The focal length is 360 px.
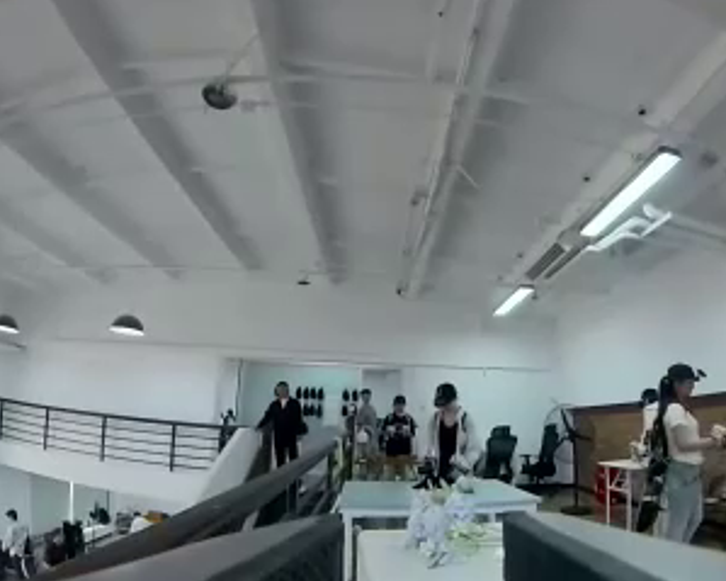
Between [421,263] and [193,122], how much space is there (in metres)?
3.31

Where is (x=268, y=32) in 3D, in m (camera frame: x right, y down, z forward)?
(-0.684, -1.756, 2.287)

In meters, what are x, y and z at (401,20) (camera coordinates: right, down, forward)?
(0.202, -1.806, 2.190)

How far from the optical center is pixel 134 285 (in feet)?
21.21

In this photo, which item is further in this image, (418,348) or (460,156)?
(418,348)

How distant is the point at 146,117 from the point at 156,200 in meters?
1.58

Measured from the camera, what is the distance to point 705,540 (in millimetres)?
2114

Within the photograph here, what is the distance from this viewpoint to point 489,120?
280.4 centimetres

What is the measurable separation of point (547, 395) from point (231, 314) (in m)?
5.67

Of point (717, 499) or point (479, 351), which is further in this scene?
point (479, 351)

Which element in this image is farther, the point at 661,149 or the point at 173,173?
the point at 173,173

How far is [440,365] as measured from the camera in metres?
5.84

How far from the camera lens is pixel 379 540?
1.751ft

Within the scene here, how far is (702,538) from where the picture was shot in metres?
2.17

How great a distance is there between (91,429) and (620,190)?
843.5 centimetres

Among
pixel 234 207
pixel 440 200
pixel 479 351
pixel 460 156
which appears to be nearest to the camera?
pixel 460 156

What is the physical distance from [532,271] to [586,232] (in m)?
1.00

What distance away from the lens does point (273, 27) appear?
230.2 cm

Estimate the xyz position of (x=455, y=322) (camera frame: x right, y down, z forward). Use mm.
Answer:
(1580, 535, 6152)

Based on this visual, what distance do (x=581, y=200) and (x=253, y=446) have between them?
5.60 metres

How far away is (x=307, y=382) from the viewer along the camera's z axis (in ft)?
20.08

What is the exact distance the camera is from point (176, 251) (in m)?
6.04

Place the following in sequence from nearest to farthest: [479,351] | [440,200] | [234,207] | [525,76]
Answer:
1. [525,76]
2. [440,200]
3. [234,207]
4. [479,351]
